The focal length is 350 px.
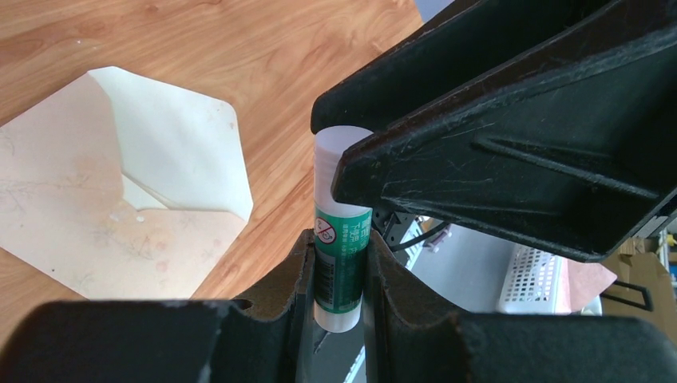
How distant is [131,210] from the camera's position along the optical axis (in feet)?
0.808

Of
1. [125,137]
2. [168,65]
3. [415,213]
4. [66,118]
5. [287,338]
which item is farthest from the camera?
[168,65]

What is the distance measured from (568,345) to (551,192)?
3.10 inches

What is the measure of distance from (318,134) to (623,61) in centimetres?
7.2

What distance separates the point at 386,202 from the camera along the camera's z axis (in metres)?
0.091

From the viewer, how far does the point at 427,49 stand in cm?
10.5

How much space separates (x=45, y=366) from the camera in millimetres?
30

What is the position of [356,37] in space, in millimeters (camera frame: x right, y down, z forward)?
(15, -205, 448)

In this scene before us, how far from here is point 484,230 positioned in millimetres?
98

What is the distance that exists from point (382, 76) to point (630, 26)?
0.198 feet

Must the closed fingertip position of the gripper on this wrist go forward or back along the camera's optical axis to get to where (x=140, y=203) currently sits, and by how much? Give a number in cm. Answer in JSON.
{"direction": "forward", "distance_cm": 10.1}

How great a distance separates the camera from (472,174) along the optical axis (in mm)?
89

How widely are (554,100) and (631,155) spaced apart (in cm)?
3.2

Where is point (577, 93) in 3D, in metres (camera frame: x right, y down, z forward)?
(0.054, -0.023, 0.079)

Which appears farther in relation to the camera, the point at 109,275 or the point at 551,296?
the point at 551,296

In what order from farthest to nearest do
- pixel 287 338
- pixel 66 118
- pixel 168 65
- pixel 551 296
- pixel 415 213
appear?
pixel 551 296 > pixel 168 65 > pixel 66 118 > pixel 415 213 > pixel 287 338

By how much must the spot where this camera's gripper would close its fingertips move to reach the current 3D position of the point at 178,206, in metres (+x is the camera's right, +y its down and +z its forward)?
(-0.129, -0.008, 0.120)

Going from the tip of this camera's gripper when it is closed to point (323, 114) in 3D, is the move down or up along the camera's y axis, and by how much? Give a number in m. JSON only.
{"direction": "up", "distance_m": 0.044}

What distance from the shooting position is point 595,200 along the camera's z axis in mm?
97

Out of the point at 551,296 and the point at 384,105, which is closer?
the point at 384,105

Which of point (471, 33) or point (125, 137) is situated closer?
point (471, 33)

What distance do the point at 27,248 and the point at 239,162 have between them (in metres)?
0.155

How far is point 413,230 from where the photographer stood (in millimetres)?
482

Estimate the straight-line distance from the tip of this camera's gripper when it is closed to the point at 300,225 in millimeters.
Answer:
209

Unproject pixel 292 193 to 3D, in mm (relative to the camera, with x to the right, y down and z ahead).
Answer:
(-53, -1, 351)

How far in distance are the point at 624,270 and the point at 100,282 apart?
10.244ft

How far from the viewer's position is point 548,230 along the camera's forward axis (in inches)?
3.97
